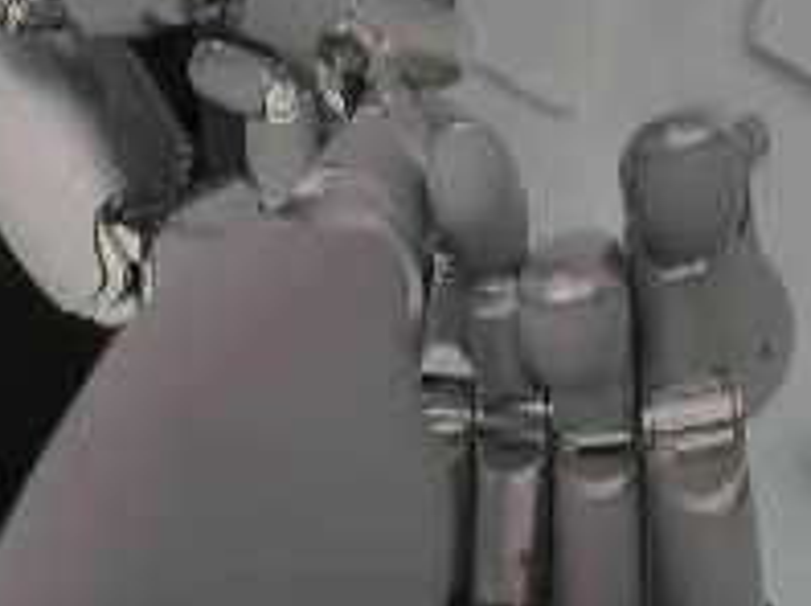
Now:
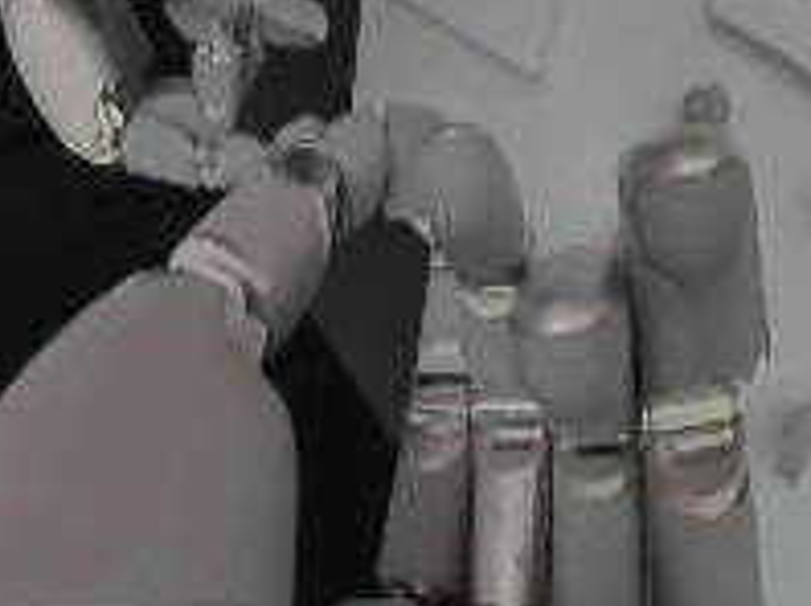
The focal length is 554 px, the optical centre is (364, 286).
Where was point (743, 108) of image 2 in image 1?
[783, 139]
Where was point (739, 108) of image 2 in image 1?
[779, 139]
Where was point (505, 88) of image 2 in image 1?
[533, 125]
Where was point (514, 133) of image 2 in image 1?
[543, 171]
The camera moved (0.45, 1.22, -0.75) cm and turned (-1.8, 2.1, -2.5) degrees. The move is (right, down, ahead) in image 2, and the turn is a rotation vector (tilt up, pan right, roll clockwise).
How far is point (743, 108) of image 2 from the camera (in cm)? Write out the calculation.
In image 1: (783, 139)
Lens distortion: too large to triangulate
Depth ≈ 16.7 cm
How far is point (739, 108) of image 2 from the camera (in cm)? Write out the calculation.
In image 1: (779, 139)
Lens distortion: too large to triangulate
Depth ≈ 16.8 cm
